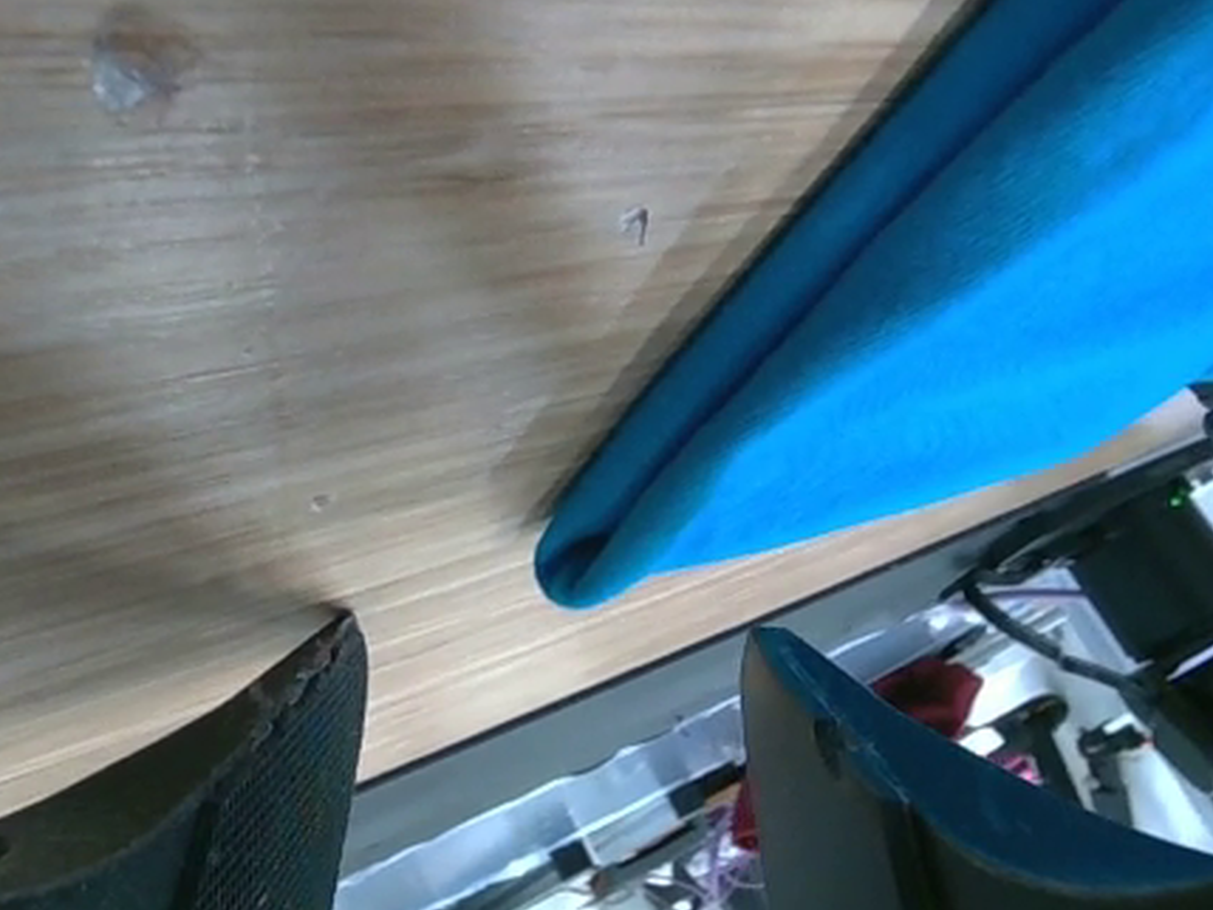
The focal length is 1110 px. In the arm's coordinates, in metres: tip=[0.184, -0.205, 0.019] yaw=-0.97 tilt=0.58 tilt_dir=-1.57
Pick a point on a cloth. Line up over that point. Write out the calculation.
Cloth: pixel (1205, 125)
Going straight down, the gripper lands at: (539, 594)
Offset right in the image: about 0.056 m
Offset up in the image: about 0.076 m
Image right, in the arm's axes = (cos(yaw), sin(yaw)) = (cos(-0.97), sin(-0.97)) = (0.565, -0.825)
Image up, in the arm's axes = (-sin(yaw), cos(yaw)) = (0.825, 0.565)
Move = offset right * image right + offset up * image up = 0.056 * (0.565, -0.825) + 0.076 * (0.825, 0.565) = (0.094, -0.003) m
Target = tip + move = (0.184, -0.205) + (0.094, -0.003) = (0.278, -0.208) m
Length of the move = sqrt(0.094^2 + (-0.003)^2) = 0.094 m
Lined up to begin with (within 0.02 m)? 0.094 >= 0.02, so no
